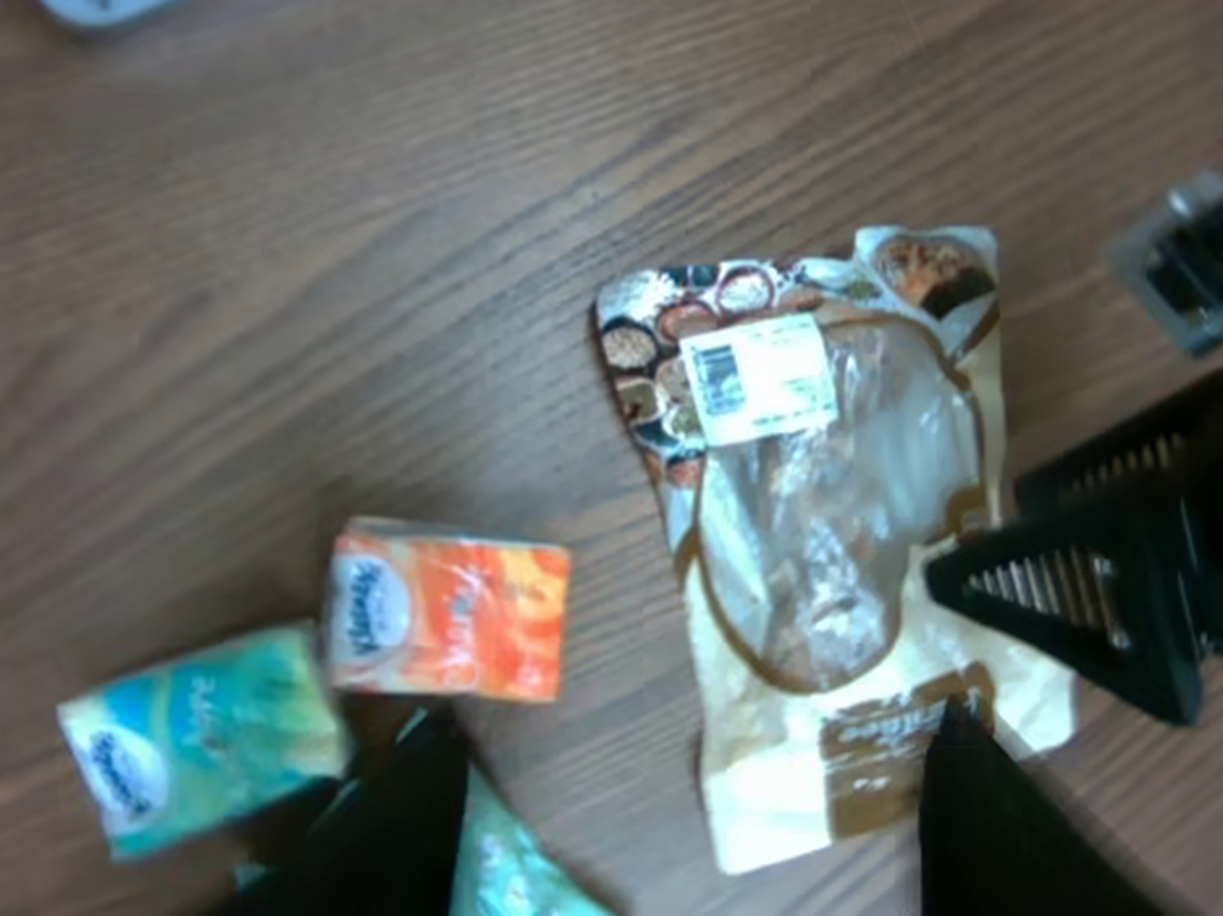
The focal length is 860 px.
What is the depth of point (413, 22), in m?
0.305
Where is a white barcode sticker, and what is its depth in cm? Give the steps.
Location: (762, 389)
Edges: (693, 394), (829, 365)
Apparent span = sqrt((829 - 693)^2 + (394 - 365)^2) = 139 px
Physical span: about 4.9 cm
Distance from the camera = focal length * physical span / apparent span = 860 * 4.9 / 139 = 30.3 cm
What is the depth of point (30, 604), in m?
0.276
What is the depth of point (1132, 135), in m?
0.368
